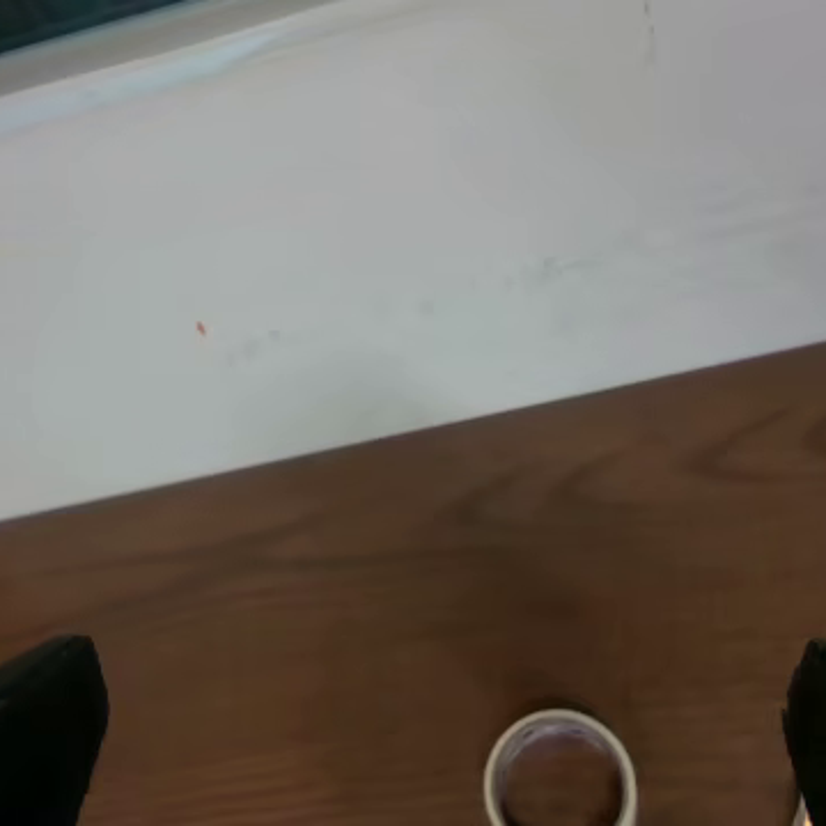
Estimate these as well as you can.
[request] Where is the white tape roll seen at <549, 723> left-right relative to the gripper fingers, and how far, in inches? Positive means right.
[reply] 2.8
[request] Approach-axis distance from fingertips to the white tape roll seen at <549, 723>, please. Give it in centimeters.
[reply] 27.1
